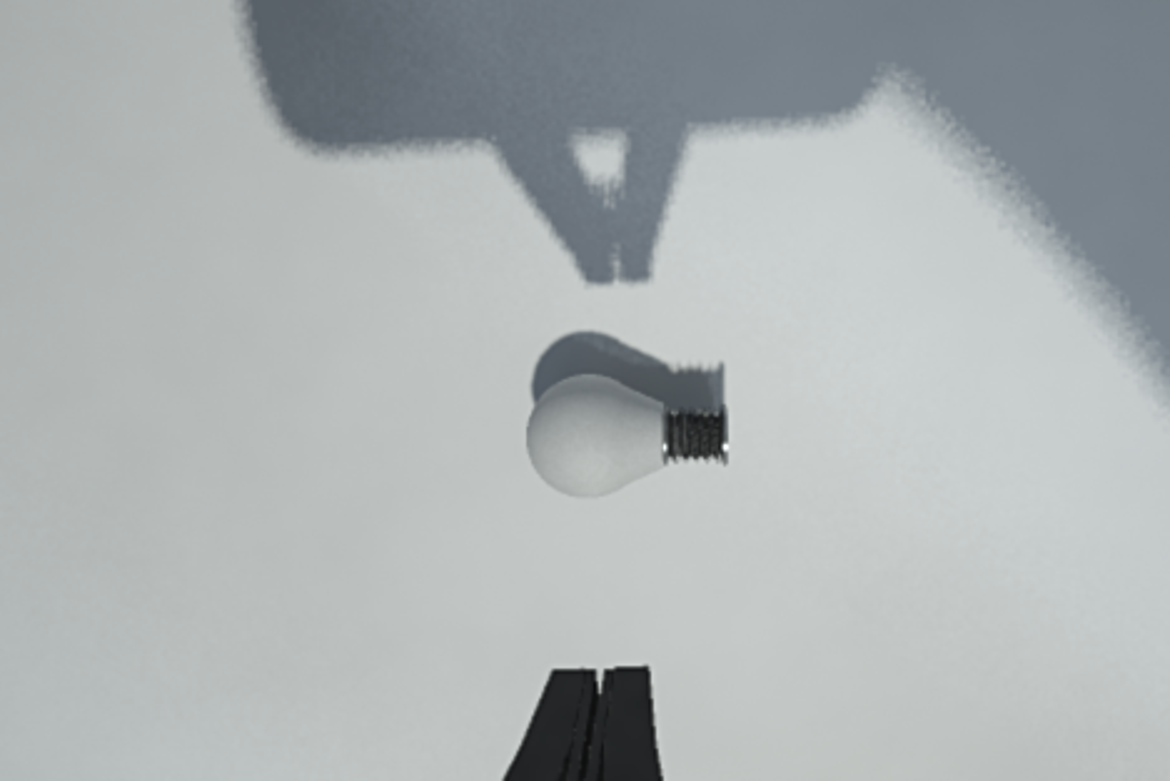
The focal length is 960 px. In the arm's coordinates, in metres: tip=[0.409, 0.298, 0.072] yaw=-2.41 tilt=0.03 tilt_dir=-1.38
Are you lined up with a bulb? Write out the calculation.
Bulb: at (614, 435)
Spot straight below the gripper: (636, 470)
Offset right in the image ≈ -0.005 m
Offset up in the image ≈ 0.011 m
Image right, in the arm's axes = (cos(yaw), sin(yaw)) = (cos(-2.41), sin(-2.41)) = (-0.744, -0.668)
Image up, in the arm's axes = (-sin(yaw), cos(yaw)) = (0.668, -0.744)
Move = offset right × image right + offset up × image up = -0.005 × (-0.744, -0.668) + 0.011 × (0.668, -0.744) = (0.011, -0.005) m
Goal = tip + move = (0.409, 0.298) + (0.011, -0.005) = (0.420, 0.293) m
Length of the move = √(0.011² + (-0.005)²) = 0.012 m
Lined up (within 0.02 m)? 0.012 < 0.02, so yes
